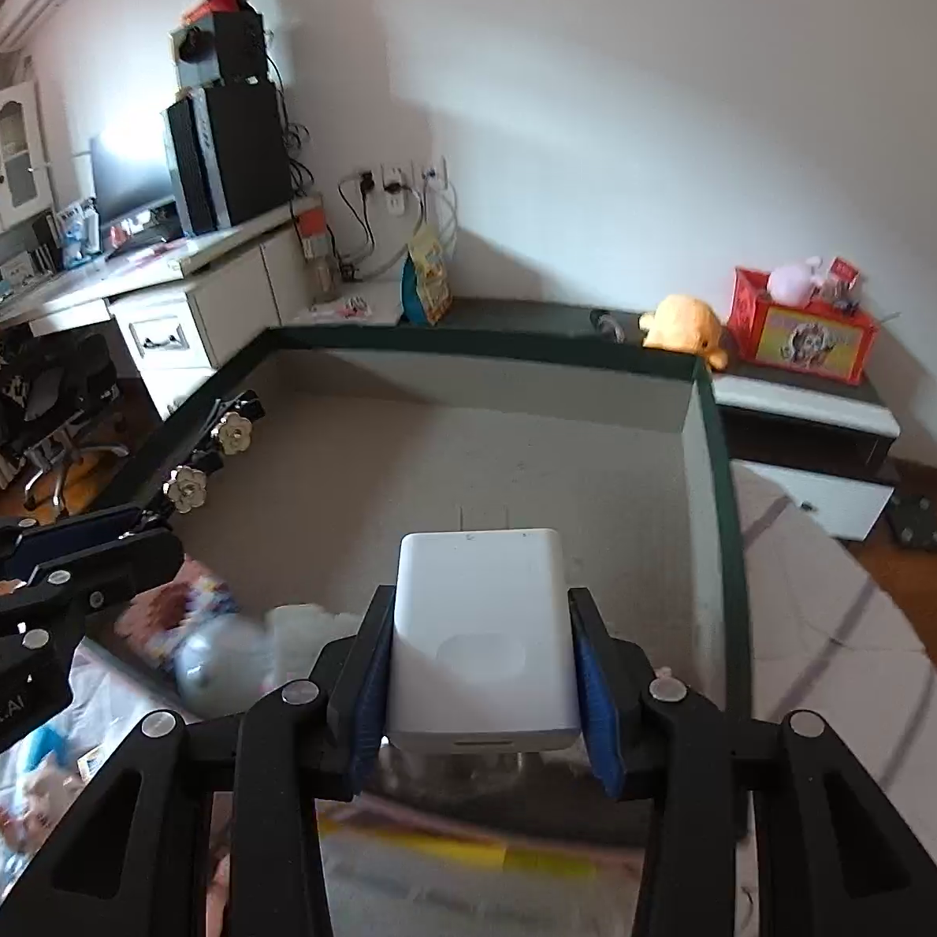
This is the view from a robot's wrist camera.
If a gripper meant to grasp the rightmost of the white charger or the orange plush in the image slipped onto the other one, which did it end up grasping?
The white charger.
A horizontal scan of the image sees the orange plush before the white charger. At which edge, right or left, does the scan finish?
Left.
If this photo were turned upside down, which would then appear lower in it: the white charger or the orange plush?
The orange plush.
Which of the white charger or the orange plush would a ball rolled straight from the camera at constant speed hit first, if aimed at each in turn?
The white charger.
